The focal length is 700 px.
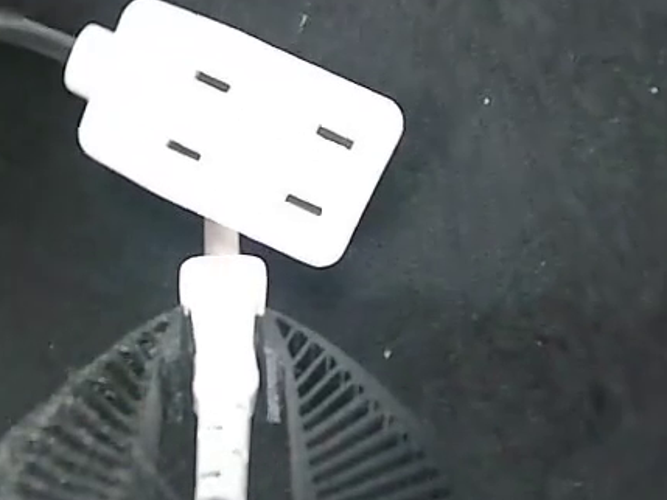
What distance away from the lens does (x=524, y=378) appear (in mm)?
148

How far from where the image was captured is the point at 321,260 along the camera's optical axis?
0.412 feet

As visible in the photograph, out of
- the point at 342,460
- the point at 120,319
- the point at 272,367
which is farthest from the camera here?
the point at 120,319

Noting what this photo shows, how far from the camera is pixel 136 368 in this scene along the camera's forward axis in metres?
0.11

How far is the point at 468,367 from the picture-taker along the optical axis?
0.15m

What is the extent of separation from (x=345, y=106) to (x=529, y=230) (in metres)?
0.05

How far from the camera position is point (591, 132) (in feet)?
0.45

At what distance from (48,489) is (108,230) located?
62 mm

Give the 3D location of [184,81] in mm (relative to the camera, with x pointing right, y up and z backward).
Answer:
(-25, 29, -118)

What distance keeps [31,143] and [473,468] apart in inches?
4.37

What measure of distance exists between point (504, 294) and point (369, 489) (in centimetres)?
6.5

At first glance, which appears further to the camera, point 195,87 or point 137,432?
point 195,87

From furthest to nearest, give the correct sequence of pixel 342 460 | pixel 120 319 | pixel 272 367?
pixel 120 319, pixel 272 367, pixel 342 460

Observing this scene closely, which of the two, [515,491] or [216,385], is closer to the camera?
[216,385]

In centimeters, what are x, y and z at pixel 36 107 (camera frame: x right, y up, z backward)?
(-5.6, 2.7, -12.9)

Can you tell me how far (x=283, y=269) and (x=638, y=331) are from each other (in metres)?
0.07

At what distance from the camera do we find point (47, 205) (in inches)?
5.26

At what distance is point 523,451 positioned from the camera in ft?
0.50

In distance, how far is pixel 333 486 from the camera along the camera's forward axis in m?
0.09

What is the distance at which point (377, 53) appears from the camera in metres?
0.13

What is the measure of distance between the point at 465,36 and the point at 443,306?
0.05 meters

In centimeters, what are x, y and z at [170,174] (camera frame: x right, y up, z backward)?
(-2.9, 1.3, -12.1)
